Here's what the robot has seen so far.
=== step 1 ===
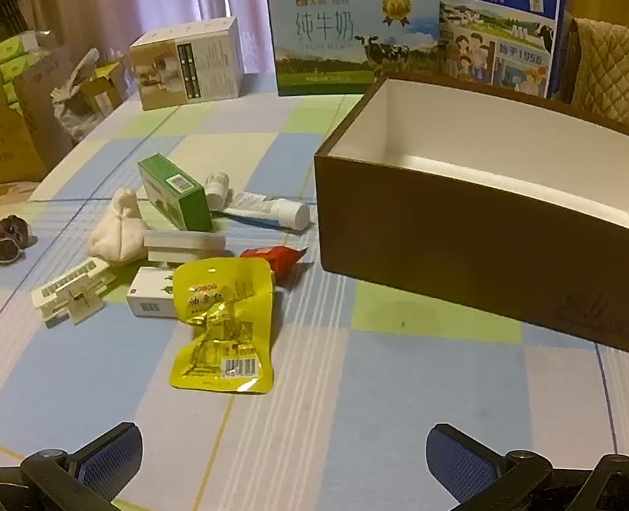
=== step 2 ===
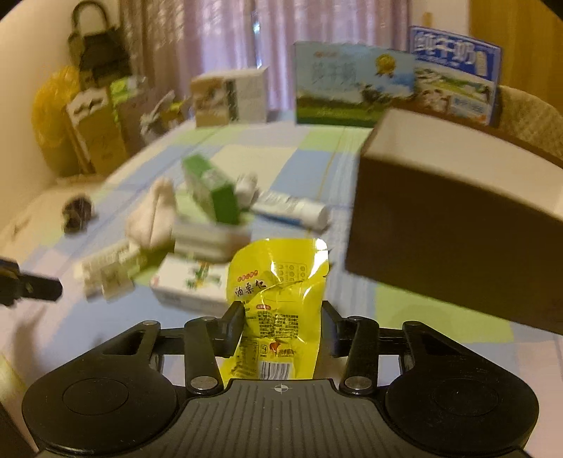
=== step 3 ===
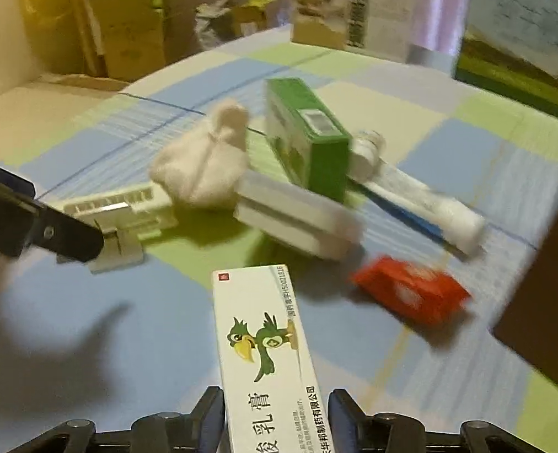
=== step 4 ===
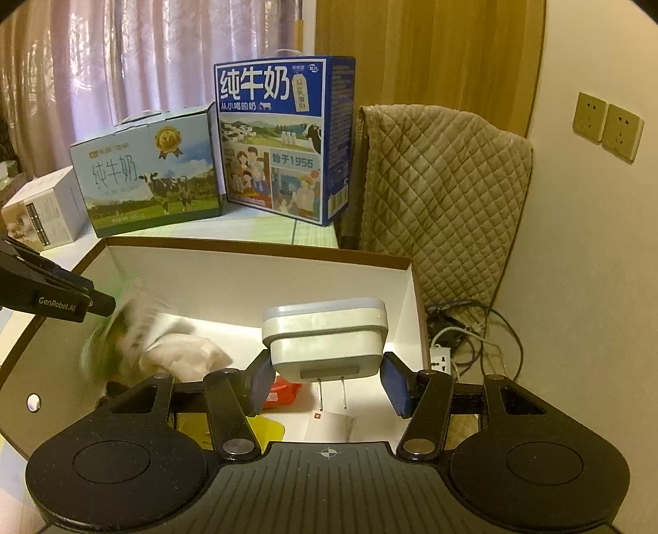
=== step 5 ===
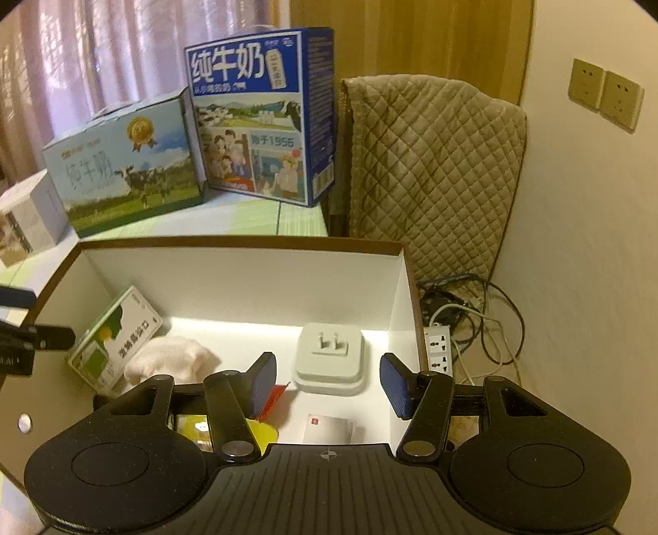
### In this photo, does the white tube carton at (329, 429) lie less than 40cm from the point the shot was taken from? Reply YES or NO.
YES

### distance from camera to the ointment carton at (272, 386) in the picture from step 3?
roughly 13.3cm

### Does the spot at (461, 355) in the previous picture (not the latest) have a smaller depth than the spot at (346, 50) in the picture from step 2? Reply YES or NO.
NO

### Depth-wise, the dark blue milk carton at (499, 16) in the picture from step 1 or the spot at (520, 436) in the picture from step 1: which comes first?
the spot at (520, 436) in the picture from step 1

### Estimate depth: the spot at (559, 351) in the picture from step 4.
roughly 52.3cm

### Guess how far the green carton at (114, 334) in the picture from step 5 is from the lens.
roughly 26.0cm

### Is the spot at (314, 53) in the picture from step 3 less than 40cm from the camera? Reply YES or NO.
NO

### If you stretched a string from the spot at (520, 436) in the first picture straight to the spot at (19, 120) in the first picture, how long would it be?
roughly 141.7cm

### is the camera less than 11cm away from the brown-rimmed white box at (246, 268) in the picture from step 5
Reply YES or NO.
NO

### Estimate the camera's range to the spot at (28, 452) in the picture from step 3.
roughly 6.5cm

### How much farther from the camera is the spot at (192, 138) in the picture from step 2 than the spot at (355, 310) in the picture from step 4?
43.4cm

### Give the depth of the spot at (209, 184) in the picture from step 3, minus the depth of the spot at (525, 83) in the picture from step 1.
-40.8cm

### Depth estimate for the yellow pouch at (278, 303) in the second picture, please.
roughly 13.6cm

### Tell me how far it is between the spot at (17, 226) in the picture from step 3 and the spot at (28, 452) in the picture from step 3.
roughly 7.8cm

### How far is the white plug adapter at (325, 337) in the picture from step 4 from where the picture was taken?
roughly 11.5cm

